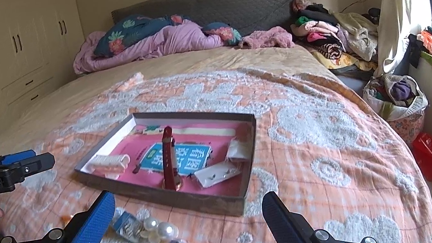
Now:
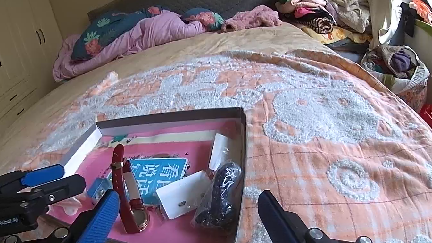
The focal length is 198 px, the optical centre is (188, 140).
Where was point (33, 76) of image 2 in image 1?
[51, 65]
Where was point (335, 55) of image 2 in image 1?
[335, 81]
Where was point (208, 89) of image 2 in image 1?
[226, 98]
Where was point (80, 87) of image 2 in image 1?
[103, 81]
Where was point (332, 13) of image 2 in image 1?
[342, 40]
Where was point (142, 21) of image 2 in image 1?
[165, 28]
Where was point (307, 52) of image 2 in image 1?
[311, 76]
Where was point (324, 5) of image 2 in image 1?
[335, 32]
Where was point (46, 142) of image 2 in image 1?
[76, 125]
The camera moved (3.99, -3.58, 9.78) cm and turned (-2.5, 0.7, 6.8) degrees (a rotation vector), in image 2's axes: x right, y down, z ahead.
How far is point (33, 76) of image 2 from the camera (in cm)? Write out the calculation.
Match in image 1: (51, 65)
Lens distortion: too large to triangulate
Estimated depth ≈ 181.6 cm
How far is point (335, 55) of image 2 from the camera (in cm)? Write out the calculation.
Match in image 1: (335, 81)
Lens distortion: too large to triangulate
Estimated depth ≈ 42.1 cm
